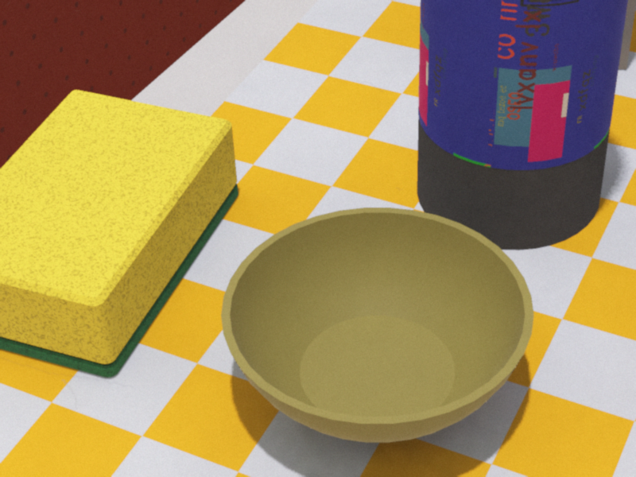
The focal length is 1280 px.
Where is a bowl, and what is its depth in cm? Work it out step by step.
Pixel: (377, 322)
Opposite edges: (222, 324), (532, 324)
Span in pixels = 532 - 222 = 310 px
True span ≈ 10.3 cm
Depth = focal length · true span / span in pixels = 1280 · 10.3 / 310 = 42.5 cm
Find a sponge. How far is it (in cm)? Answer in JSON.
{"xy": [105, 225], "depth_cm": 46.6}
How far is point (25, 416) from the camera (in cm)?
44.8
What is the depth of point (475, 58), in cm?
45.4
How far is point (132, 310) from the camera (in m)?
0.46
